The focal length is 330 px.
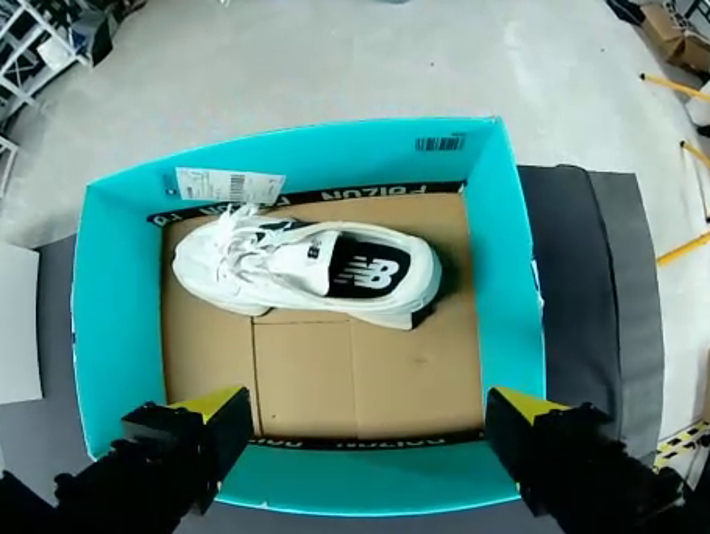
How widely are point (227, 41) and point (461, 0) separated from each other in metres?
1.396

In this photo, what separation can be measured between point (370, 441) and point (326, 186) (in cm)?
27.8

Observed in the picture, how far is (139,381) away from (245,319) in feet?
0.520

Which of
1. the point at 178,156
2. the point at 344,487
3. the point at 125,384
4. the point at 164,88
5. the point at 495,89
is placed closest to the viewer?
the point at 344,487

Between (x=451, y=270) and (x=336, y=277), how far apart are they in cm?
12.7

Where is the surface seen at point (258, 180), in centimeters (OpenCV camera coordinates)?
(-9.5, -8.4, 30.3)

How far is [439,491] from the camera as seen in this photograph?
19.5 cm

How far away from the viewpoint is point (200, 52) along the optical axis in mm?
1528

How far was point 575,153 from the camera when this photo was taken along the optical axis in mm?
1139

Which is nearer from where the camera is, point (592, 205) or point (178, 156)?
point (178, 156)

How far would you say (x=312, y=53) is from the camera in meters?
1.384

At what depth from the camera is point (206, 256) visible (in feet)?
1.023

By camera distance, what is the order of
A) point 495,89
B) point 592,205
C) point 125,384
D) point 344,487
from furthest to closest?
point 495,89
point 592,205
point 125,384
point 344,487

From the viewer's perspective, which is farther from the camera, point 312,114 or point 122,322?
point 312,114

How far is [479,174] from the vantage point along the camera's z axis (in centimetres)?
28.3

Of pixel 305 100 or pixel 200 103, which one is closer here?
pixel 305 100

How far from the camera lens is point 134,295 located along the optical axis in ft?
1.075

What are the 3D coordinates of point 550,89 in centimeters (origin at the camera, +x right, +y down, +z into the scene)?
(92.9, -86.5, 120.8)

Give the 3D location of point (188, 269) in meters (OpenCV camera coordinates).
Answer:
(-0.180, 0.002, 0.321)

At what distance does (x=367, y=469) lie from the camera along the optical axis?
0.251 m

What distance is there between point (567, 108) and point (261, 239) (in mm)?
1583

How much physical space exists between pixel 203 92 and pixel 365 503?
1854 mm

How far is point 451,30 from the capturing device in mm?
1326
